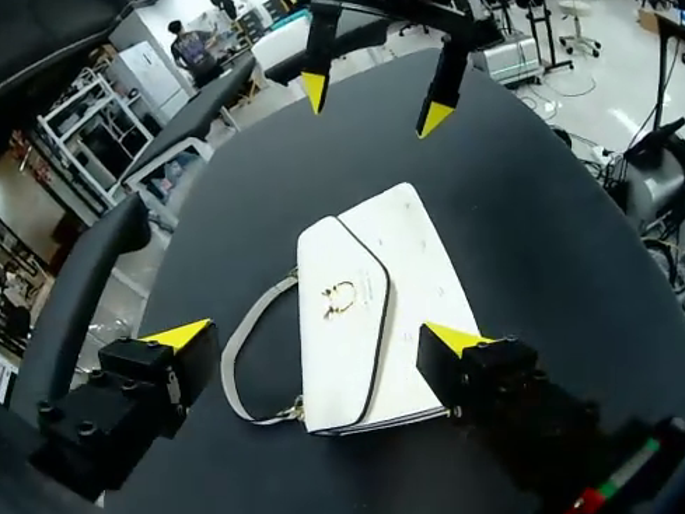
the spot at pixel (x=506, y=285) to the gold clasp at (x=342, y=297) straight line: 5.7 inches
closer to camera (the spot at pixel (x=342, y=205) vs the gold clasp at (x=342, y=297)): the gold clasp at (x=342, y=297)
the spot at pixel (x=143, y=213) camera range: 39.0 inches
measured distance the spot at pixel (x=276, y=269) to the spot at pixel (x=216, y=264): 5.0 inches
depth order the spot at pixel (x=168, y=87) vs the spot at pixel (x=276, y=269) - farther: the spot at pixel (x=168, y=87)
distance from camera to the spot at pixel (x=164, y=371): 2.7 inches
